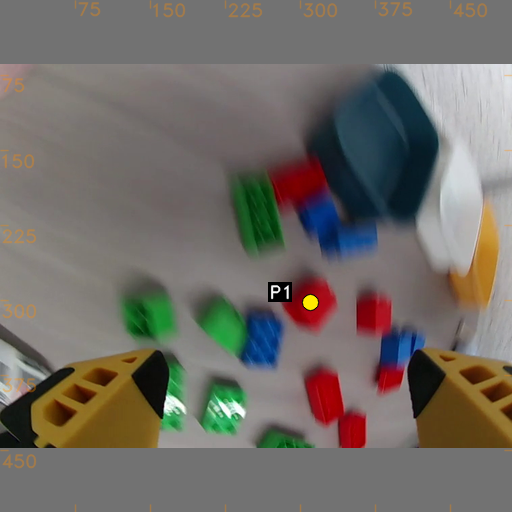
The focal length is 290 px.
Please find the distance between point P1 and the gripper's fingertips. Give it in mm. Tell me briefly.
Around 172 millimetres, I'd say.

